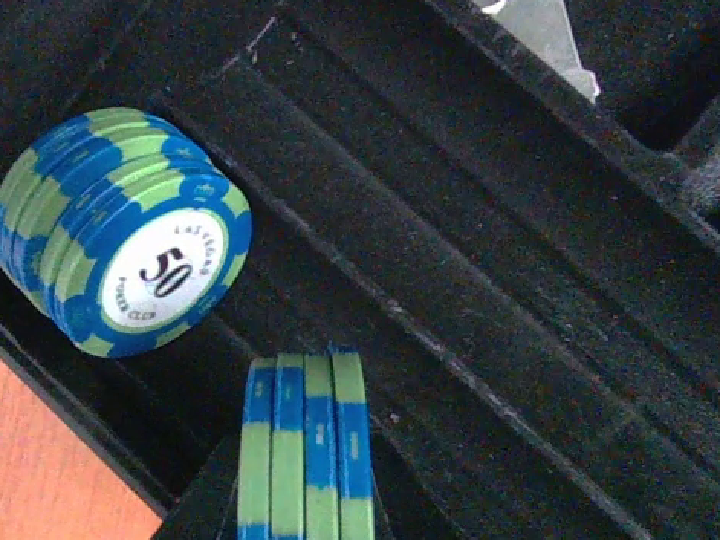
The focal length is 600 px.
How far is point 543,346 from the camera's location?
0.117 metres

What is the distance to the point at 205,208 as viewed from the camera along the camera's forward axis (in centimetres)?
10.2

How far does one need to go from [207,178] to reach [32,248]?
0.030 m

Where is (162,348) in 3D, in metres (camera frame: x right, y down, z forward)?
(-0.040, 0.016, 0.118)

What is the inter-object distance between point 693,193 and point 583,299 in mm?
26

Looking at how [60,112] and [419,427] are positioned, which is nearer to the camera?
[60,112]

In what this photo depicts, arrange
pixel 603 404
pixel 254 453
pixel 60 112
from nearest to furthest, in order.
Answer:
pixel 254 453 → pixel 60 112 → pixel 603 404

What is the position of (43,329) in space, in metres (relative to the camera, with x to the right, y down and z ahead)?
(-0.058, 0.011, 0.104)

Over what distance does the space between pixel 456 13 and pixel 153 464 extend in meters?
0.094

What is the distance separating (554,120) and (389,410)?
0.062 metres

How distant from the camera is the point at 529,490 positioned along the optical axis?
0.392ft

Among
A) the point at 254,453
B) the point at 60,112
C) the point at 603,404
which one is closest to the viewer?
the point at 254,453

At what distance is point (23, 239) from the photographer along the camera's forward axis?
0.087m

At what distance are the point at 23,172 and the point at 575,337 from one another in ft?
0.330

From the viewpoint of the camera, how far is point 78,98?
96mm

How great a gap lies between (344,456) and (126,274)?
0.052m

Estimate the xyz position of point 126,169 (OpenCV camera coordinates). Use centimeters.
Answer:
(-3.7, -1.6, 9.0)

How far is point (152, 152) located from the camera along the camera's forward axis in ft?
0.307

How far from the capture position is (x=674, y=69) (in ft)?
0.374

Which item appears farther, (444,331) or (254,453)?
(444,331)

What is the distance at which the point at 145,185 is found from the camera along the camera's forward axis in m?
0.091

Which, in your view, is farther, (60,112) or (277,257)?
(277,257)

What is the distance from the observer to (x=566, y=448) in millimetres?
118
